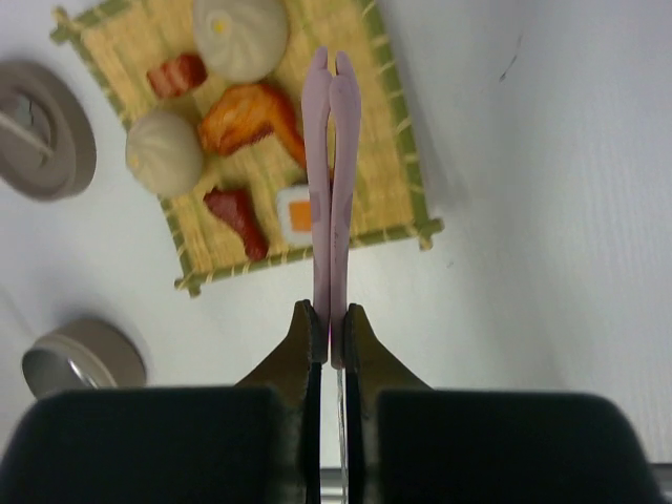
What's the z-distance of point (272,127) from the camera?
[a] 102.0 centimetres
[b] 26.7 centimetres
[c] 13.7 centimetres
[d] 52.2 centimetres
b
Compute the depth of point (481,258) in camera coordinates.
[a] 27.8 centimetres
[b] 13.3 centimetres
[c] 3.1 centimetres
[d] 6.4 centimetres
a
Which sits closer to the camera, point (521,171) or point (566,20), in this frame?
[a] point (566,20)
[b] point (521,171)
a
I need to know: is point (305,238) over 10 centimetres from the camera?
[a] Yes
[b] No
a
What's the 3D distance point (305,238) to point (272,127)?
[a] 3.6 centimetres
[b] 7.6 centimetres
b
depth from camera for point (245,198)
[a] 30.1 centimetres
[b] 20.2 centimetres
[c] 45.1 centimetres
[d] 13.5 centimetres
a
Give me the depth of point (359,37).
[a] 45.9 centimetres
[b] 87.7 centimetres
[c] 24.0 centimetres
c
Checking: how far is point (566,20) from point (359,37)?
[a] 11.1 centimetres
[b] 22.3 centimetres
a
